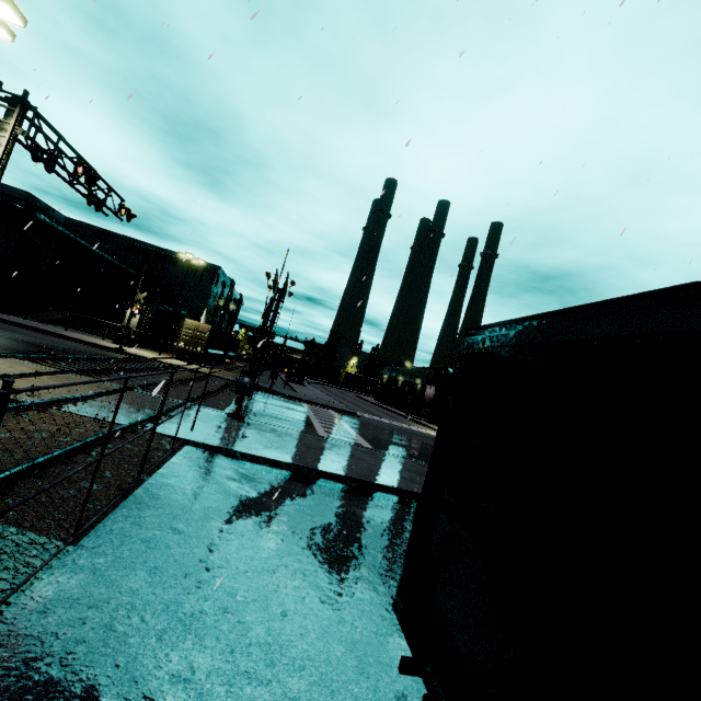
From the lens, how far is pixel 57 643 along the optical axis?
301 centimetres

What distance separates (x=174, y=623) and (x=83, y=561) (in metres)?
1.32

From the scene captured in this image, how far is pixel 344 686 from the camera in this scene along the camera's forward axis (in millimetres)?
3777

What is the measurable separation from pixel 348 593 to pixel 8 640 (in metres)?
4.03

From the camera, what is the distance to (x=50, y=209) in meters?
33.0

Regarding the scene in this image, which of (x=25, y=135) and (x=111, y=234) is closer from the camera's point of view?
(x=25, y=135)

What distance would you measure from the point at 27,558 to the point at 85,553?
22.2 inches

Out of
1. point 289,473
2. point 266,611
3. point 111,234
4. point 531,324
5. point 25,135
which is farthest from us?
point 111,234

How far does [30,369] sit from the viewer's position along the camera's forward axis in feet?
40.3

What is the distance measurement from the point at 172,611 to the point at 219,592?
2.71 feet

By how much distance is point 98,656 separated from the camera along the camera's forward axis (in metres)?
3.03

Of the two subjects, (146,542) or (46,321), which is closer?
(146,542)

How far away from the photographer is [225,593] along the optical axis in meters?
4.68

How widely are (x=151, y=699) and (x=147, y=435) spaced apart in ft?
22.3

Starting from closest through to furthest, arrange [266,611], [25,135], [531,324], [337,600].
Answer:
[531,324]
[266,611]
[337,600]
[25,135]

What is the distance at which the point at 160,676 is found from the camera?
3.20m

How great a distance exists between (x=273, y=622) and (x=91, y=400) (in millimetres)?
9387

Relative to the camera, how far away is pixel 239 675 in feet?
11.7

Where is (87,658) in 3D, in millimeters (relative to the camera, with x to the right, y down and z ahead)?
(-2225, 2605, 2961)

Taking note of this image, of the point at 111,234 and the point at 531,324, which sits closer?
the point at 531,324

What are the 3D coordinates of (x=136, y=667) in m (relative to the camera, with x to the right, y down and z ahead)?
(-1.92, 2.84, 3.14)

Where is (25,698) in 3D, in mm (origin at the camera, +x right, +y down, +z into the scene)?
(-2358, 2525, 2545)

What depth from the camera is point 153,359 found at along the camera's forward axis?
2816cm
